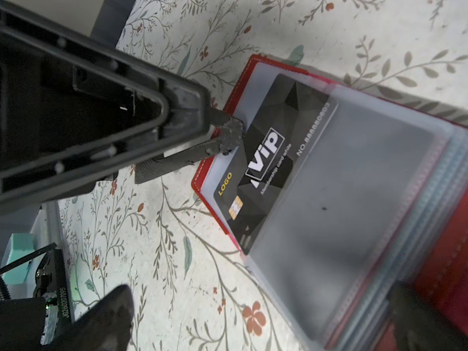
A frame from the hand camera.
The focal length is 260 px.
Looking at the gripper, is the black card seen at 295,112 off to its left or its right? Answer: right
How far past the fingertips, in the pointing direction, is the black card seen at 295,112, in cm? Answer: 6.3
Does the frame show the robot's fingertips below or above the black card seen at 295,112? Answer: below
